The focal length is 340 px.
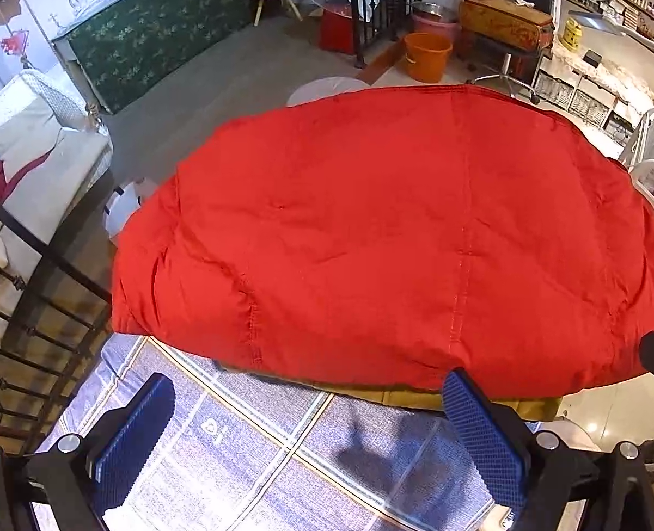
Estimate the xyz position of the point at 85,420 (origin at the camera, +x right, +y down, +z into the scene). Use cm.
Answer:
(-40.7, 26.2, 41.4)

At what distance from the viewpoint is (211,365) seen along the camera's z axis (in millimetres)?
457

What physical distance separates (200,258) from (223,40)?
2670 mm

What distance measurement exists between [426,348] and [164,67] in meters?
2.504

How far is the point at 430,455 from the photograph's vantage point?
36.3 centimetres

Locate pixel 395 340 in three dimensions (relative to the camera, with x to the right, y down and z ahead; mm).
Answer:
(43, 46, 204)

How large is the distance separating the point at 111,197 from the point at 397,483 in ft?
4.168

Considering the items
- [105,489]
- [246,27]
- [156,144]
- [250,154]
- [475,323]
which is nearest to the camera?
[105,489]

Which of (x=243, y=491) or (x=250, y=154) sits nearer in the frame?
(x=250, y=154)

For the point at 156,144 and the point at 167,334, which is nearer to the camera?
the point at 167,334

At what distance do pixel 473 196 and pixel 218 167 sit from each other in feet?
0.634

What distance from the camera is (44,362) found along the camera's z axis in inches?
37.74

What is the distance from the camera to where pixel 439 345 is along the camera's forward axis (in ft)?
0.648

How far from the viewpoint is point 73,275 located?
0.760 meters

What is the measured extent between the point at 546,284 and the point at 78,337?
54.97 inches

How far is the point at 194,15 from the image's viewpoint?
177.6 centimetres

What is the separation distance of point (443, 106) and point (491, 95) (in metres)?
0.059

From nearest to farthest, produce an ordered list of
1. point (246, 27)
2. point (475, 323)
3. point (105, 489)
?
point (105, 489) < point (475, 323) < point (246, 27)

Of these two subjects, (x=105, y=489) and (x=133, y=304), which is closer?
(x=105, y=489)

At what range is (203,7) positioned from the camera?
1.790 meters

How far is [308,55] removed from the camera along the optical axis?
5.913ft

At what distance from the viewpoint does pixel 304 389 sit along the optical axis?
43.0cm

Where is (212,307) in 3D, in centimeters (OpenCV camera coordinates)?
(-8.2, 3.0, 23.0)
